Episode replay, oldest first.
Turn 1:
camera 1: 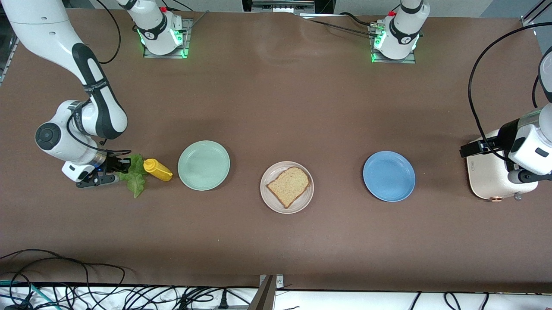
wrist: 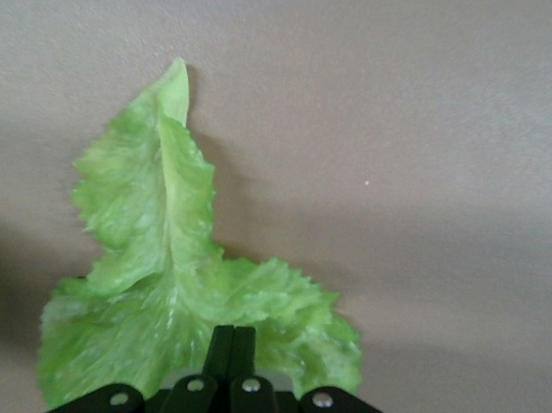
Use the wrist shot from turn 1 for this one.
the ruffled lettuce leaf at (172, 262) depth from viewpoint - 6.7 inches
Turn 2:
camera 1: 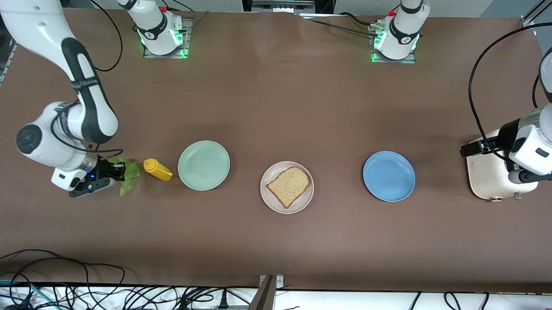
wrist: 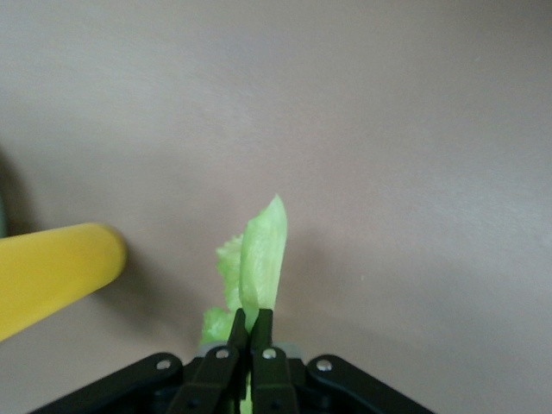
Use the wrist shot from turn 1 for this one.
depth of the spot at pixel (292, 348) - 6.8 inches
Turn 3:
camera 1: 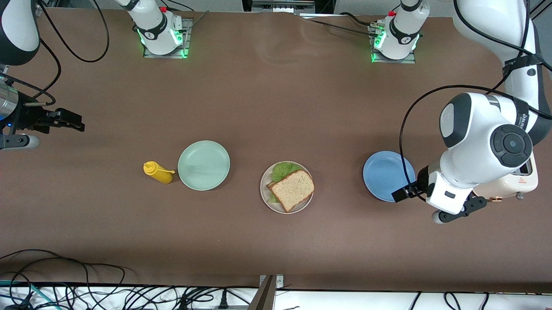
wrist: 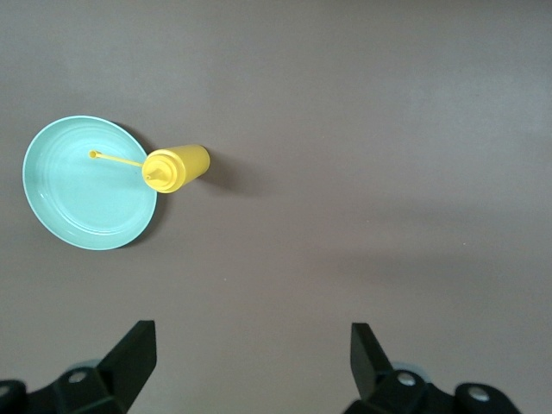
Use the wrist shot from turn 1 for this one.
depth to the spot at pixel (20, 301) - 7.1 inches
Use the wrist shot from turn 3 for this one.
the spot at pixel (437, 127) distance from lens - 18.8 inches
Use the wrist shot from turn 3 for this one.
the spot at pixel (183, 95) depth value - 18.7 inches
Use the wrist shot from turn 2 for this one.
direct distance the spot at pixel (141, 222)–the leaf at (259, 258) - 4.7 inches
